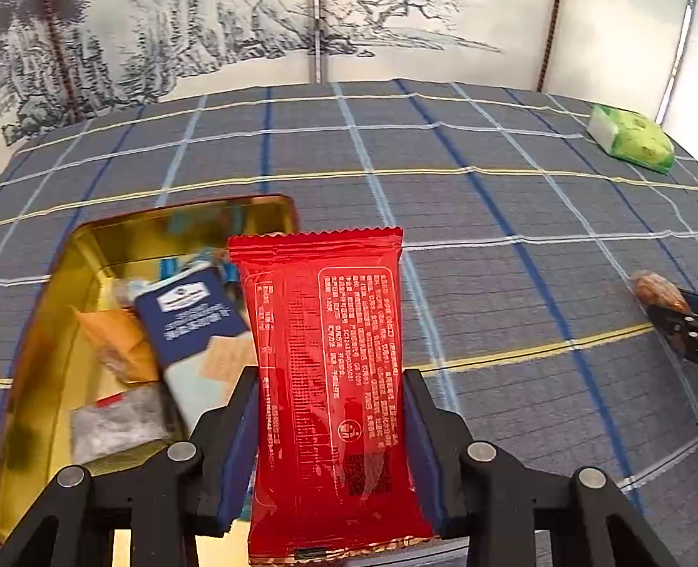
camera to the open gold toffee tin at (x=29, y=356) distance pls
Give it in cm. The z-distance from the camera to the open gold toffee tin at (x=29, y=356) is 16.9 cm.
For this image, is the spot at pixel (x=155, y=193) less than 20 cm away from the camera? no
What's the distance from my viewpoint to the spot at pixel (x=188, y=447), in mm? Looking through the camera, the spot at pixel (x=188, y=447) is about 74 mm away.
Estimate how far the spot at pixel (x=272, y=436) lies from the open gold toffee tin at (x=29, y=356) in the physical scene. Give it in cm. The open gold toffee tin at (x=29, y=356) and the spot at pixel (x=272, y=436) are 18.0 cm apart.
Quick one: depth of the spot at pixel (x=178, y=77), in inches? The distance between the lens and the spot at pixel (x=178, y=77) is 23.4 in.
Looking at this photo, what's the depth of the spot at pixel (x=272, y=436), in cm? The spot at pixel (x=272, y=436) has a depth from the camera of 10.4 cm.
